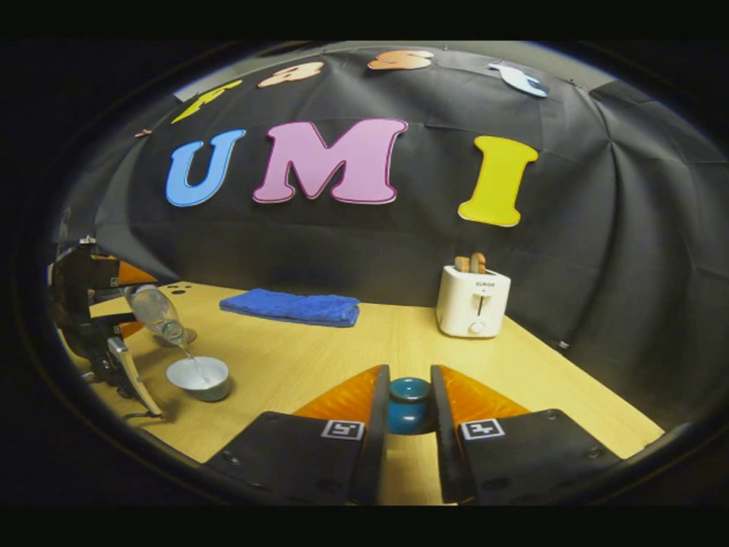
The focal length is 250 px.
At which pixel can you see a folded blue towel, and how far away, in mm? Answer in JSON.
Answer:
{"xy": [291, 308], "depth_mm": 570}

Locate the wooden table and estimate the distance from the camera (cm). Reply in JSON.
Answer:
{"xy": [528, 381], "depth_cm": 26.5}

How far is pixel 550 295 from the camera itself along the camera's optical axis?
1.765ft

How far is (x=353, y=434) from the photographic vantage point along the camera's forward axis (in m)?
0.064

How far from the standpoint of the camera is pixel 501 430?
5.5cm

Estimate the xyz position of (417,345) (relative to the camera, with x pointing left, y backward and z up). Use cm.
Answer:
(-9.6, -43.2, -15.4)

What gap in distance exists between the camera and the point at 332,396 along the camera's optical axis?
0.102 metres

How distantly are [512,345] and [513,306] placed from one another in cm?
23.0

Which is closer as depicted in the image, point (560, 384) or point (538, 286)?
point (560, 384)

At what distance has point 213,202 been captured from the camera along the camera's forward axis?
0.624 meters

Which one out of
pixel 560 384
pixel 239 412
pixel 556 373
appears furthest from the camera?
pixel 556 373

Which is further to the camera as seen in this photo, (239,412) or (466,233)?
(466,233)

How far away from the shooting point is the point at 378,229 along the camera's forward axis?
0.618 m

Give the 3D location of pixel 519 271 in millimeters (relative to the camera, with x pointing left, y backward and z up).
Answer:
(-413, -558, 8)

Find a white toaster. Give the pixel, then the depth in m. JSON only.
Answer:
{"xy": [473, 301], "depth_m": 0.421}

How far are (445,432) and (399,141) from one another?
0.669 m

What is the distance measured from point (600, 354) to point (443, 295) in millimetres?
489

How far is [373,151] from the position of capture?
1.844 ft

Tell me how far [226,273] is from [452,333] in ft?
2.260

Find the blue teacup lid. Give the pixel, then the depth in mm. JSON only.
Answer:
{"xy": [407, 404], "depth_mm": 110}

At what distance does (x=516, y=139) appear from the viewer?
1.579 ft
